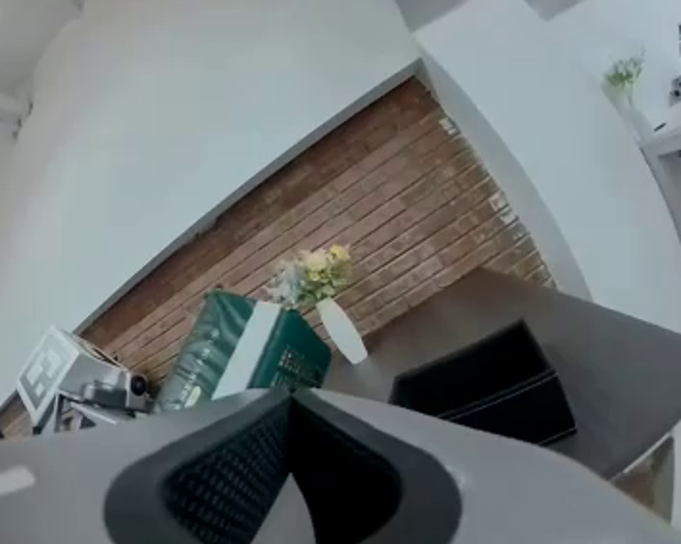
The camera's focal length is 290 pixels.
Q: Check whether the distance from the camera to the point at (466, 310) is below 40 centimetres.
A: no
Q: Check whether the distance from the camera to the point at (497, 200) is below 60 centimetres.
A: no
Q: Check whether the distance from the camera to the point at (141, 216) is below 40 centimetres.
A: no
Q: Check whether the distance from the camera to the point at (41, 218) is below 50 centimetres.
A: no
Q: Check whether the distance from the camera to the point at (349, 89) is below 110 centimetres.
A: yes
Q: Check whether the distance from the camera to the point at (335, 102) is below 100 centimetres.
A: yes
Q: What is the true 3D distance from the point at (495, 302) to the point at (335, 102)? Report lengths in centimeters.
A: approx. 70.9 centimetres
